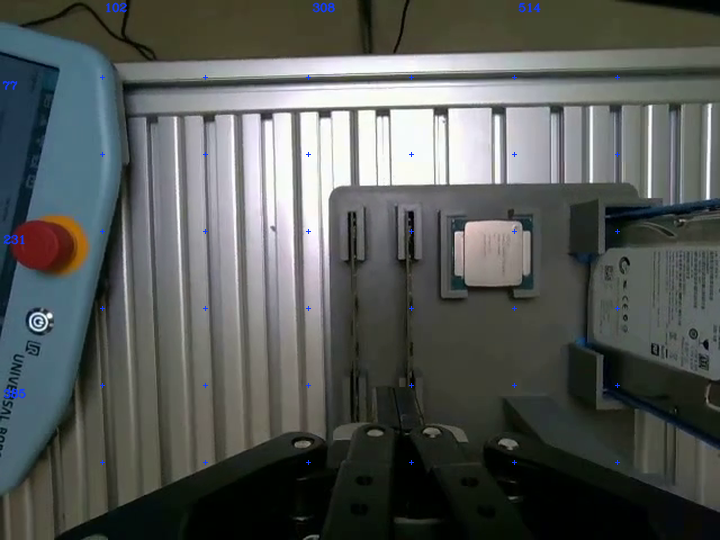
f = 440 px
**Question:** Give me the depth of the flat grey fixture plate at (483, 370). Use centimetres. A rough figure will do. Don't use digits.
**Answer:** thirty centimetres

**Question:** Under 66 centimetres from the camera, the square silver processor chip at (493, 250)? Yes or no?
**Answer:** yes

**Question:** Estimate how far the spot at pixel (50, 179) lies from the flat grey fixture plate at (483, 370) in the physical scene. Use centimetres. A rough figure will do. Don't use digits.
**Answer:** thirty centimetres

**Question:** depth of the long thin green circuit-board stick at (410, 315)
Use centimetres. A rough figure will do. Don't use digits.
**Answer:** thirty centimetres

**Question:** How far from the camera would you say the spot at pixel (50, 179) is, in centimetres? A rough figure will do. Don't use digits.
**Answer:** twenty-seven centimetres

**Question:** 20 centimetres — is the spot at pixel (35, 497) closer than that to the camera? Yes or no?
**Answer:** no

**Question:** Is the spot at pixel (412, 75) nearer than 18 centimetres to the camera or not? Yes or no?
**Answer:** no

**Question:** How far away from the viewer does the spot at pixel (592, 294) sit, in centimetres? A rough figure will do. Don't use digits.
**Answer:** twenty-eight centimetres

